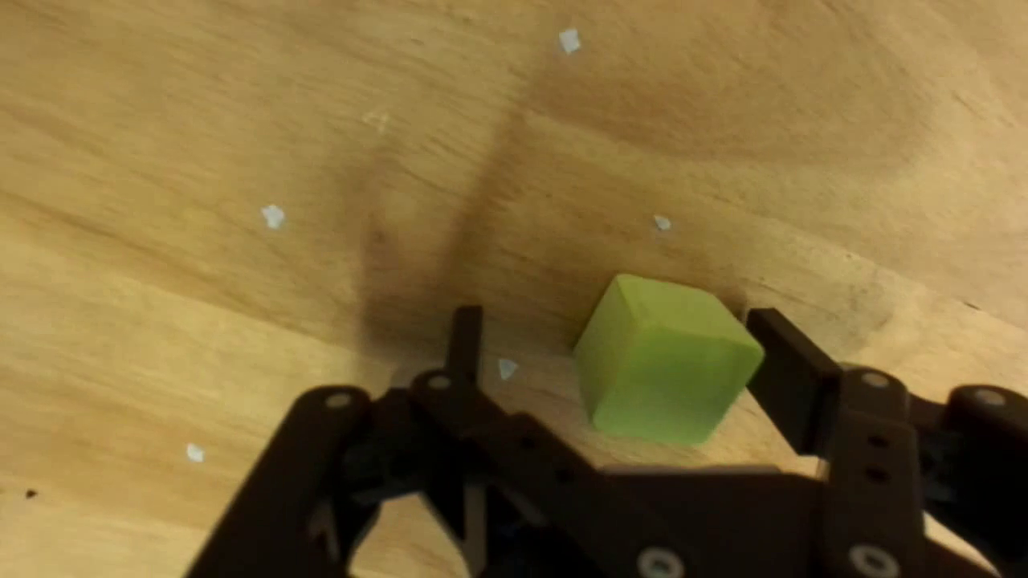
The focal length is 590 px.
Q1. Can the hand, opened 7.6 cm, get around the block @ (671, 362)? True or false?
A1. True.

